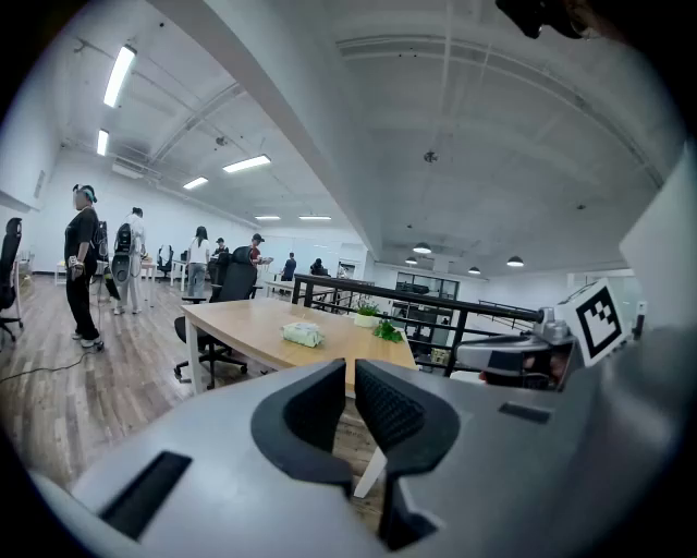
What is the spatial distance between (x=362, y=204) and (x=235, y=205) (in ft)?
16.297

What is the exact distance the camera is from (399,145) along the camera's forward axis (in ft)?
7.609

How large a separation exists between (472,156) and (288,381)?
364.1cm

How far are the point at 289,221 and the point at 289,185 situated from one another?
6.489ft

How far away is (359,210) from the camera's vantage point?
2.973 metres

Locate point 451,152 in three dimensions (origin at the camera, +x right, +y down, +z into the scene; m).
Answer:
(1.775, -2.167, 2.115)

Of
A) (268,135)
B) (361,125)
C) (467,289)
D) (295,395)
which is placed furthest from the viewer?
(467,289)

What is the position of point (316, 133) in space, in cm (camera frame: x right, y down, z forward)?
(-28.2, -131.7, 119.0)

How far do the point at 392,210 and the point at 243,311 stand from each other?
457.6 cm

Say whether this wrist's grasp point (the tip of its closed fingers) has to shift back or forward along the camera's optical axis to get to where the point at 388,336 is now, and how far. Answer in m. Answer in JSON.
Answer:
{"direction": "forward", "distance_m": 0.786}

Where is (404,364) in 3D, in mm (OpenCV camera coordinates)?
(235, 355, 612)

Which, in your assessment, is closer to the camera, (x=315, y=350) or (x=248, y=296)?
(x=315, y=350)

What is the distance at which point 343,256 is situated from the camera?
5.841 meters

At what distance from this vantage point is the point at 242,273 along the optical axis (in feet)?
4.586

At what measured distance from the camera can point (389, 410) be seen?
6.7cm

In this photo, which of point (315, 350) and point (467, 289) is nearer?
point (315, 350)

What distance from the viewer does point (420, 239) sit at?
221.06 inches

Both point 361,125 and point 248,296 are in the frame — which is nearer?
point 248,296

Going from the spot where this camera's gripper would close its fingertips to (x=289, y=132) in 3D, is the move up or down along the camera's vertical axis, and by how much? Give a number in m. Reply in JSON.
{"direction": "up", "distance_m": 1.286}

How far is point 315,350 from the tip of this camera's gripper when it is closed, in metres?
0.579

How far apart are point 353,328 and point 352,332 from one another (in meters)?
0.086

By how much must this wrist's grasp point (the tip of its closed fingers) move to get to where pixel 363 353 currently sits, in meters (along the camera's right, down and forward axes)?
(0.060, 0.272, 0.562)

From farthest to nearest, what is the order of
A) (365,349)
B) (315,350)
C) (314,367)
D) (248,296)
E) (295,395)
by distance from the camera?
(248,296)
(365,349)
(315,350)
(314,367)
(295,395)

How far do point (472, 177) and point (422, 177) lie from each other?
103.3 cm

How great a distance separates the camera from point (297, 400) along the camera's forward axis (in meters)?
0.064

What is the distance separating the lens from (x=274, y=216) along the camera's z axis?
5.696 meters

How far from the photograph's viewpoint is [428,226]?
479.0cm
